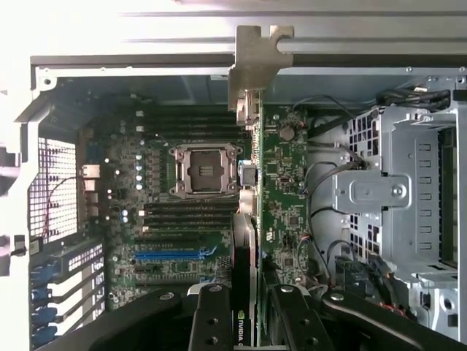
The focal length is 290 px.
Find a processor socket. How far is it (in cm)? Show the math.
Pixel: (206, 166)
Edges: (205, 144), (205, 197)
Apparent span = 197 - 144 = 53 px
Physical span ~ 7.3 cm
Depth = focal length * physical span / apparent span = 290 * 7.3 / 53 = 39.9 cm
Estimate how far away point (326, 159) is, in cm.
42.0
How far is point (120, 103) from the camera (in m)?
0.383
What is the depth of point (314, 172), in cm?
41.3
